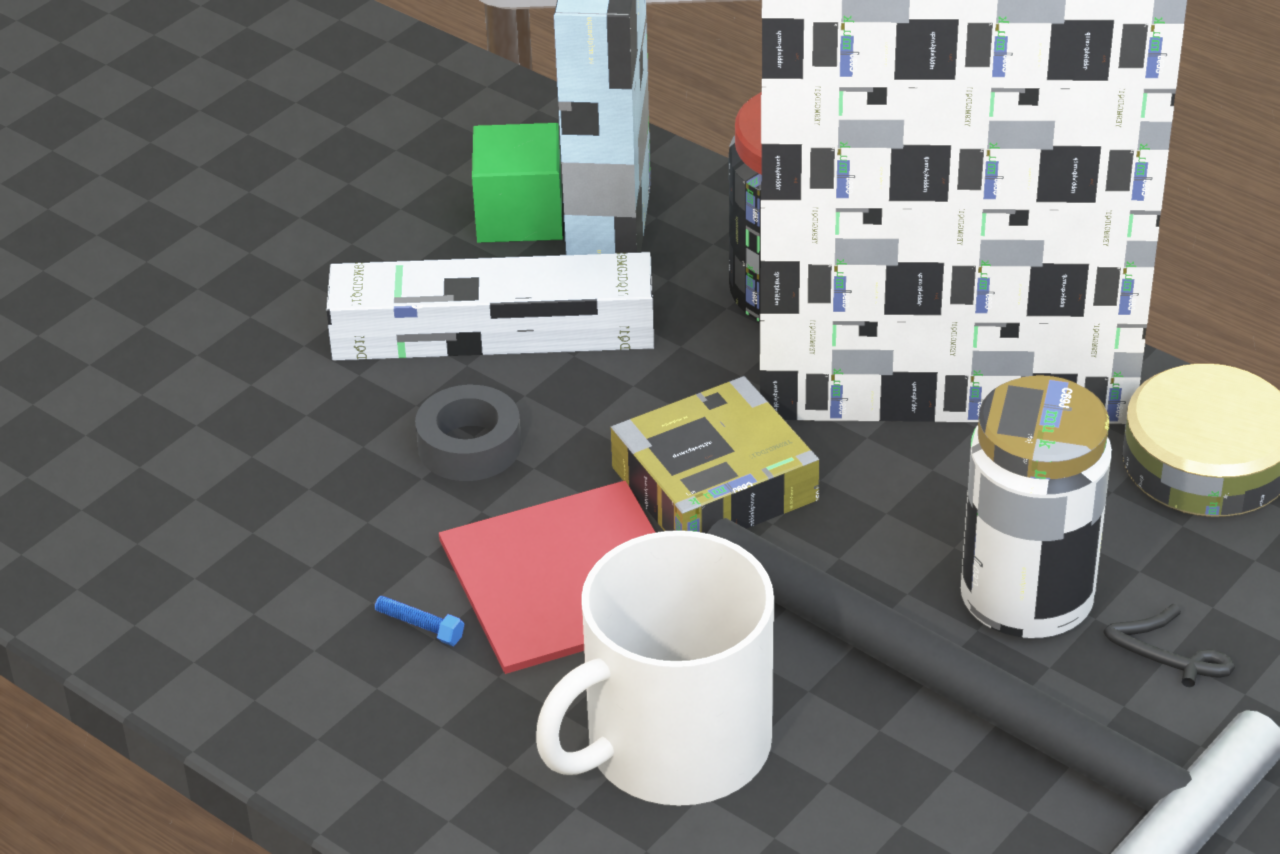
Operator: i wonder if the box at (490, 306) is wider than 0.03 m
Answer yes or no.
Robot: Yes
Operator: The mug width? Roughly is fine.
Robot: Just about 0.1 m.
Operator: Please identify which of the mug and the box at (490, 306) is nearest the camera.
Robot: The mug, by the look of it.
